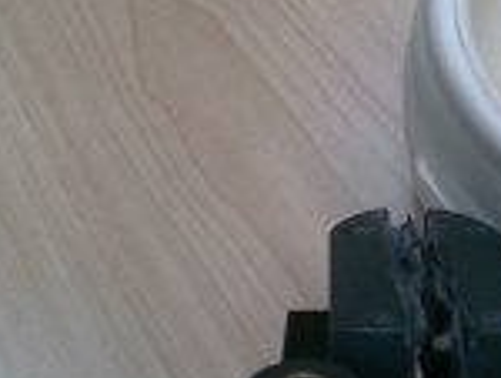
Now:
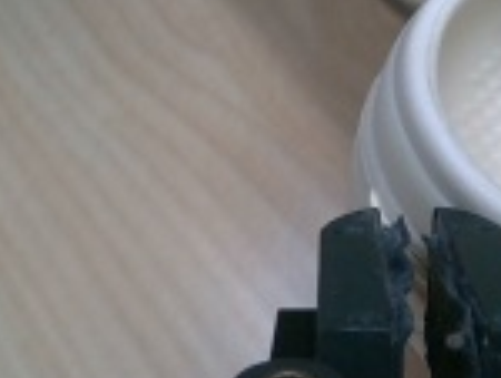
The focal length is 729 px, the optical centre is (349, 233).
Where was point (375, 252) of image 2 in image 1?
on the gripper
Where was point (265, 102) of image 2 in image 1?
out of view
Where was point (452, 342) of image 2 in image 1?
on the gripper
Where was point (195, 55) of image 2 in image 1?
out of view
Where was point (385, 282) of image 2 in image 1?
on the gripper
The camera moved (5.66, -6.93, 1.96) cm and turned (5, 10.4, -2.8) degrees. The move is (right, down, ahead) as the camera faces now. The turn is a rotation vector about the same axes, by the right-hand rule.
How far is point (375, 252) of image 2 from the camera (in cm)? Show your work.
In image 1: it moves with the camera, so can't triangulate
Depth by eye ≈ 9.2 cm
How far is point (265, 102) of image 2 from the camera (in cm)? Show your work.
In image 1: out of view, so can't triangulate
Depth by eye ≈ 18.8 cm
